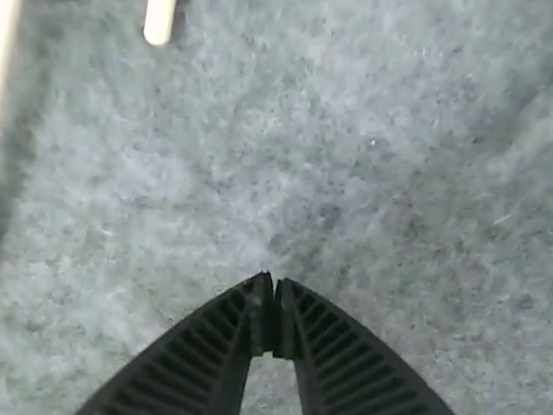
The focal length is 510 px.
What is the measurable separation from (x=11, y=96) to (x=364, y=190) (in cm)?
8.7

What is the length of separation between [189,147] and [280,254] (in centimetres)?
3.6

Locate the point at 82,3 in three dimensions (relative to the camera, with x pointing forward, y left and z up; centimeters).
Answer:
(11.9, 4.4, 4.6)

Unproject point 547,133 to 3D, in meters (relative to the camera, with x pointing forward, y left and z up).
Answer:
(0.127, -0.070, 0.019)

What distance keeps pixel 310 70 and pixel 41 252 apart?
81 mm

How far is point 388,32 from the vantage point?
122mm

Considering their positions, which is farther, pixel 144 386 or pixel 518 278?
pixel 518 278

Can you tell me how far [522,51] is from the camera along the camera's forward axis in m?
0.123

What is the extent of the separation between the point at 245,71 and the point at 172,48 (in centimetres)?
1.8

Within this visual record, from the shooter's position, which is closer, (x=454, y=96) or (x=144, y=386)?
(x=144, y=386)

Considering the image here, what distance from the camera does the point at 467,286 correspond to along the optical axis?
0.136 meters

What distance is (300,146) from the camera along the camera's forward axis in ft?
0.417

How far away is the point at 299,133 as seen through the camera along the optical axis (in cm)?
12.7

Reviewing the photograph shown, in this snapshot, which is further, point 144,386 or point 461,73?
point 461,73

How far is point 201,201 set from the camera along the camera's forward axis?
129mm

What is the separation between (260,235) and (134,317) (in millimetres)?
40

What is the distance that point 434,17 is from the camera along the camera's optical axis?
12.1 cm

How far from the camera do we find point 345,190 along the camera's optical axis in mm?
130

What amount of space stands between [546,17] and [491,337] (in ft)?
0.283

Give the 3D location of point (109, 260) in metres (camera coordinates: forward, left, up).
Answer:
(0.132, 0.042, -0.013)

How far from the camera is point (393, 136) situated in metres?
0.127
